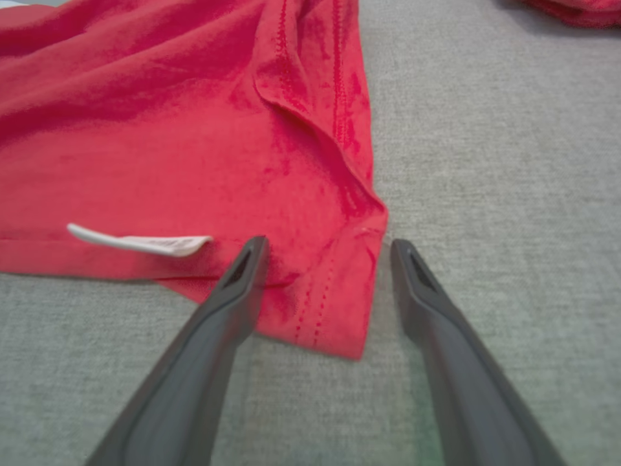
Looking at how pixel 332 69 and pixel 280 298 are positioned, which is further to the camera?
pixel 332 69

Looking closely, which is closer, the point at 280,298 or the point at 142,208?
the point at 280,298

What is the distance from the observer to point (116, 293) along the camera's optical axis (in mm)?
111

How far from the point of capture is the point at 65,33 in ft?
0.627

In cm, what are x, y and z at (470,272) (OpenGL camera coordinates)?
(5.0, -1.2, -9.6)

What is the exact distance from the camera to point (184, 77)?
0.154m

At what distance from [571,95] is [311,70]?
0.121m

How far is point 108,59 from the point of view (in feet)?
0.522

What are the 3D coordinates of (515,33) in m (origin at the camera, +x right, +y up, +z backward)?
(0.119, 0.116, -0.172)

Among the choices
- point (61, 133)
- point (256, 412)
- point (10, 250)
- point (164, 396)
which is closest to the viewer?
point (164, 396)

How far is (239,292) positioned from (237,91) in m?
0.107

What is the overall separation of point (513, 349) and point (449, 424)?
0.112ft

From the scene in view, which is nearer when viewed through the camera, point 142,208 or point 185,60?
point 142,208

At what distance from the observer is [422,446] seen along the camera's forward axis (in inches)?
3.00

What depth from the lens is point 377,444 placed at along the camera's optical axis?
0.078m

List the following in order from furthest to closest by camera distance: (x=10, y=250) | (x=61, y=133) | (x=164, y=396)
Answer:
(x=61, y=133)
(x=10, y=250)
(x=164, y=396)

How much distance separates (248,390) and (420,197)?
0.083 meters

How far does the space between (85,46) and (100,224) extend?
0.103 metres

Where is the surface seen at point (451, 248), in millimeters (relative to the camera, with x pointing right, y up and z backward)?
(46, -5, -101)

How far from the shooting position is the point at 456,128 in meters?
0.130

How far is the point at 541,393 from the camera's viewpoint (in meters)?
0.077

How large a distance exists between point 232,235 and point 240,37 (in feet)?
0.333

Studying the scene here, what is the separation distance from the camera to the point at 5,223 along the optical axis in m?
0.127
